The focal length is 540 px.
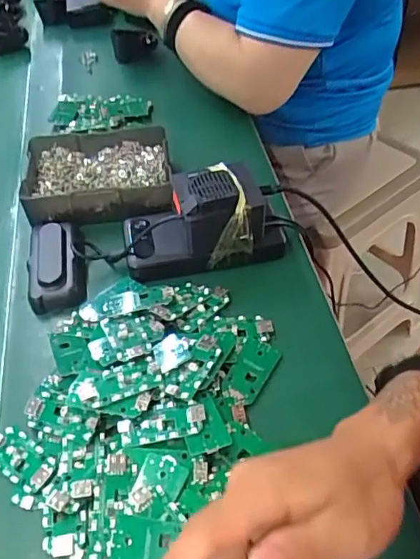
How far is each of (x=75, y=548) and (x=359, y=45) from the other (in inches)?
28.12

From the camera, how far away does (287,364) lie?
1.499 ft

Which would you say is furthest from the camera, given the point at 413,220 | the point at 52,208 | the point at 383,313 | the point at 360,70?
the point at 383,313

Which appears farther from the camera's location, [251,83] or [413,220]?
[413,220]

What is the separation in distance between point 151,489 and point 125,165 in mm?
368

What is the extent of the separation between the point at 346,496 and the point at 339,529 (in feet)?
0.05

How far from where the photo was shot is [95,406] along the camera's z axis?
40.5 centimetres

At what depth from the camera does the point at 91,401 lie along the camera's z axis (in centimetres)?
40.4

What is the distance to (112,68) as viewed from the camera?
82.6cm

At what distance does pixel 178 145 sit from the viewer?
2.416 feet

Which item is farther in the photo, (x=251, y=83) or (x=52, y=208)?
(x=251, y=83)

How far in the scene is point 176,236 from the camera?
50.7 centimetres

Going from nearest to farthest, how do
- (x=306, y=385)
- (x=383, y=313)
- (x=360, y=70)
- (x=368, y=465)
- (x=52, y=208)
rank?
(x=368, y=465)
(x=306, y=385)
(x=52, y=208)
(x=360, y=70)
(x=383, y=313)

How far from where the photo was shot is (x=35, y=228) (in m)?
0.56

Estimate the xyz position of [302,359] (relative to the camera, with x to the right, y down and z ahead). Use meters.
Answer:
(0.079, 0.068, 0.459)

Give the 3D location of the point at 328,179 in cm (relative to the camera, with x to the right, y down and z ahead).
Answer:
(18.4, -15.6, 84.7)

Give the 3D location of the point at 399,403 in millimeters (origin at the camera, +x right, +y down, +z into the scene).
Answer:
(114, 75, 325)

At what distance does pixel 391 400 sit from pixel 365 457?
2.52 inches

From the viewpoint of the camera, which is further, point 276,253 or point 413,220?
point 413,220

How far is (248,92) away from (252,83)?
1.3 cm

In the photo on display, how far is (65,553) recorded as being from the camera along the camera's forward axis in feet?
1.17

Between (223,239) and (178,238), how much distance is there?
42 mm

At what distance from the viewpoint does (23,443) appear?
1.351 feet
